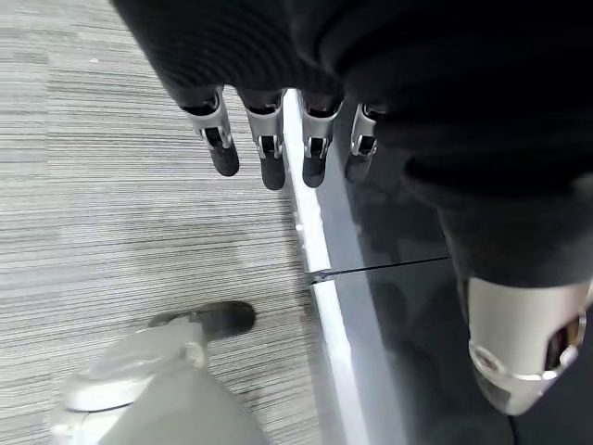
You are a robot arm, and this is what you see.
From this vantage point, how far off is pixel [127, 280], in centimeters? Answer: approximately 51.2 centimeters
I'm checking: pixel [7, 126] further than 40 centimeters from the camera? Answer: yes
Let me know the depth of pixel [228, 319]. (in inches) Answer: approximately 20.9 inches
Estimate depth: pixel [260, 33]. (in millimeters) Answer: approximately 60 millimeters
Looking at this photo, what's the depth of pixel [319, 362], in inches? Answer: approximately 22.5 inches
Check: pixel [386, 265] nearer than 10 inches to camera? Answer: no
